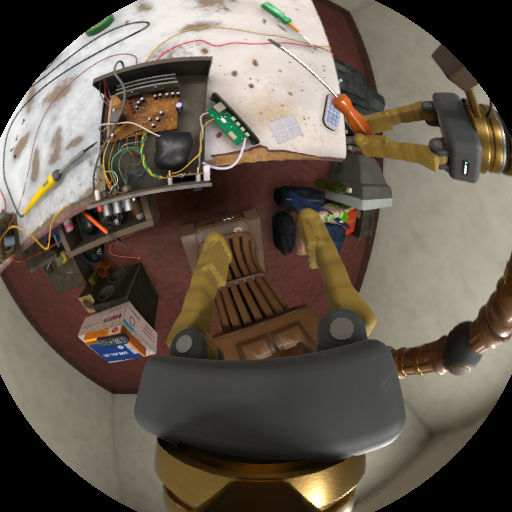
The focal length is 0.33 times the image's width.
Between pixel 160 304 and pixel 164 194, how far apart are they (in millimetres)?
812

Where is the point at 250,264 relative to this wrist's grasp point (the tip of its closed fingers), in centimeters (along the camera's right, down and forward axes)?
(-3.0, 5.5, 63.8)

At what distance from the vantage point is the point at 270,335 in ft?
1.397

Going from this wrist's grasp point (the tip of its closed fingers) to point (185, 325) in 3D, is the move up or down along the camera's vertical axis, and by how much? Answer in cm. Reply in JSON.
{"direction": "down", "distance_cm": 5.0}

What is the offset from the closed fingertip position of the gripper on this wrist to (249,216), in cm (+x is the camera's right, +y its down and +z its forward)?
(-4.2, -21.0, 82.1)

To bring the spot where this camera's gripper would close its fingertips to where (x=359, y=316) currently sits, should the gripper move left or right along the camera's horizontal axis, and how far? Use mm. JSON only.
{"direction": "right", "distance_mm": 33}

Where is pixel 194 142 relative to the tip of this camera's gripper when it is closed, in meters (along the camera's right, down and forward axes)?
(-0.092, -0.145, 0.058)

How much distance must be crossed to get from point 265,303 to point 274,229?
641 mm

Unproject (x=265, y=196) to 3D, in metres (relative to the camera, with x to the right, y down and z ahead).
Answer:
(0.061, -0.382, 1.045)

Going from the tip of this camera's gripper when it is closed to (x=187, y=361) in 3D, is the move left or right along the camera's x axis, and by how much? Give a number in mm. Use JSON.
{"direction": "left", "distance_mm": 28}

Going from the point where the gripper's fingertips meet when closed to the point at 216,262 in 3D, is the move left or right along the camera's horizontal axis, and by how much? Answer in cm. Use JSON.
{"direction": "left", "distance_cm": 3.1}

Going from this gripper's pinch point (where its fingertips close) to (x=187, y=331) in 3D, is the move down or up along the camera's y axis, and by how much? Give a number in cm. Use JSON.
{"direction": "down", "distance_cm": 5.1}

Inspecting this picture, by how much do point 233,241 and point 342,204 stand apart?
87.8 centimetres

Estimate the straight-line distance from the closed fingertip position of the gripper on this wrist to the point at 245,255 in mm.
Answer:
688

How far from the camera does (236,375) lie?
38 mm

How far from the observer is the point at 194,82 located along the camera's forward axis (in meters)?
0.142

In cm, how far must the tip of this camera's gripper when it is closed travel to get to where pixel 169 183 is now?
13.9

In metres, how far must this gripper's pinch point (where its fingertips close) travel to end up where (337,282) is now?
0.078

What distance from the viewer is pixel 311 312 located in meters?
0.479

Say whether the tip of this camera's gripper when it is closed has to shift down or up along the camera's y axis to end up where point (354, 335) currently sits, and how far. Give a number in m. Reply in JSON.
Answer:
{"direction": "down", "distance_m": 0.043}
